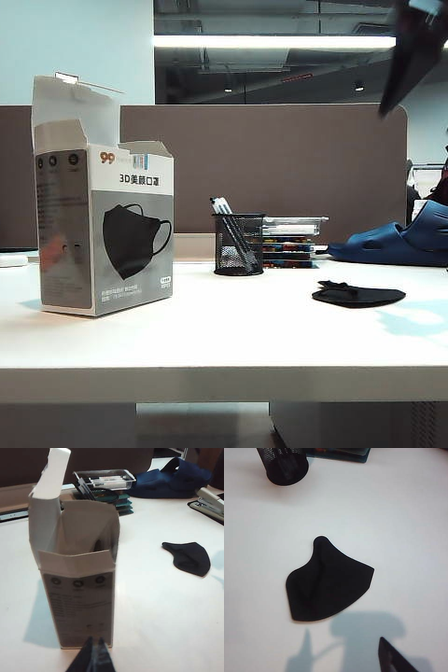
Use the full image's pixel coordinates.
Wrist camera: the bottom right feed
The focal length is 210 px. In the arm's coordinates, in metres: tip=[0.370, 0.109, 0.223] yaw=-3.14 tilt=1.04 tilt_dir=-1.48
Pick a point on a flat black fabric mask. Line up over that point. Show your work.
Flat black fabric mask: at (327, 580)
Spot straight below the gripper: (329, 661)
Error right in the image ≈ -0.001 m
Error up in the image ≈ 0.103 m
Image right, in the arm's axes = (cos(yaw), sin(yaw)) = (cos(-3.14), sin(-3.14)) = (-1.000, -0.002)
Image up, in the arm's axes = (-sin(yaw), cos(yaw)) = (0.002, -1.000)
Move = error right × image right + error up × image up = -0.001 × (-1.000, -0.002) + 0.103 × (0.002, -1.000) = (0.001, -0.103) m
Target = tip + move = (0.370, 0.109) + (0.001, -0.103) = (0.371, 0.006) m
Length of the move = √(0.001² + (-0.103)²) = 0.103 m
Lined up already (within 0.02 m)? 0.103 ≥ 0.02, so no
